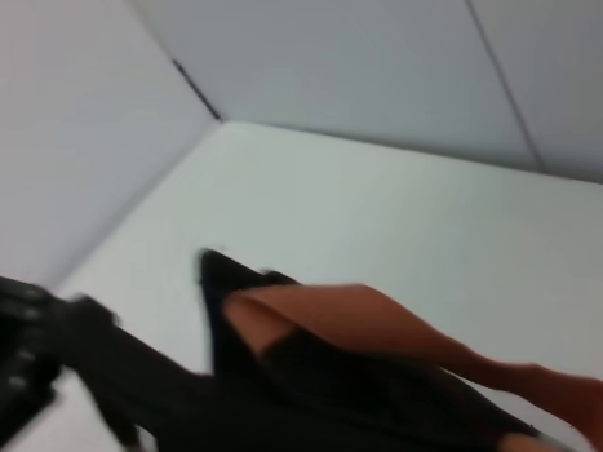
Please report the distance between the lens and pixel 88,127. No need to be exact.

The depth at pixel 88,127 is 79 centimeters.

Please report the distance between the lens and pixel 174,31. No need to be exact.

The depth at pixel 174,31 is 77 centimeters.

Please report the distance between the lens and pixel 335,105. No need to be exact.

The depth at pixel 335,105 is 68 centimeters.

Please report the distance between the lens and pixel 293,94. No need to be exact.

The depth at pixel 293,94 is 72 centimeters.

Please report the distance between the lens and pixel 409,54. No need to be exact.

The depth at pixel 409,54 is 55 centimeters.

Please report the distance between the lens and pixel 295,85. No need to be exact.

The depth at pixel 295,85 is 70 centimeters.

Estimate how far pixel 293,94 lies from pixel 409,54 in the physical scene. No need to be exact.

The vector from pixel 409,54 to pixel 293,94 has a length of 19 centimeters.

